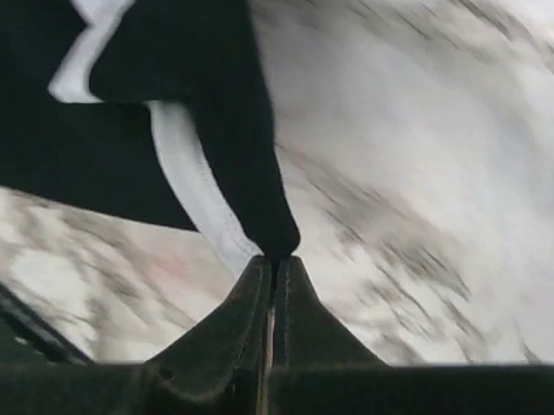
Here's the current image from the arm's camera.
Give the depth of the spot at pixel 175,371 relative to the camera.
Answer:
76 millimetres
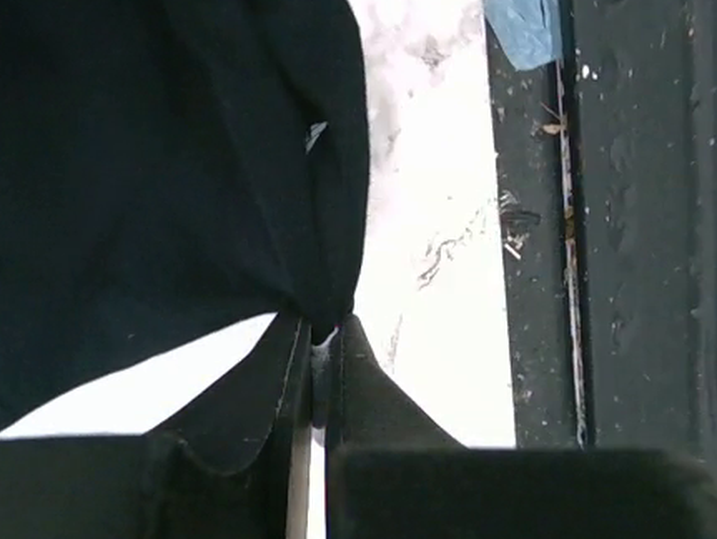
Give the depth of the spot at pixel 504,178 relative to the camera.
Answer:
249 millimetres
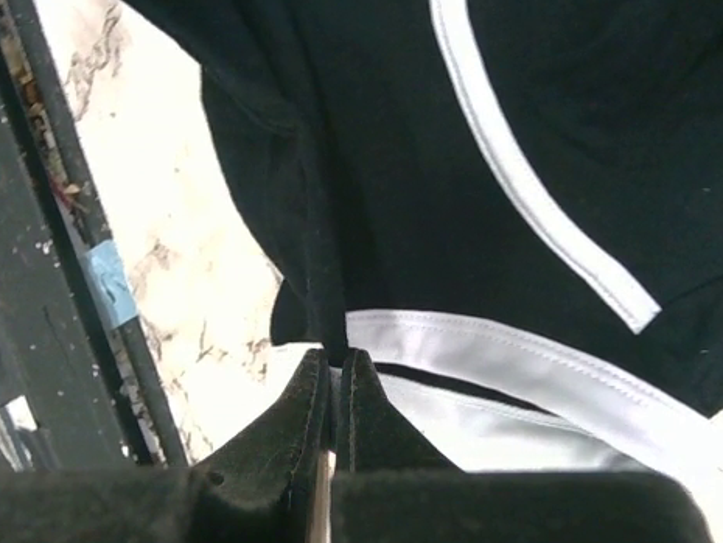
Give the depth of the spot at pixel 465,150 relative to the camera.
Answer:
165 millimetres
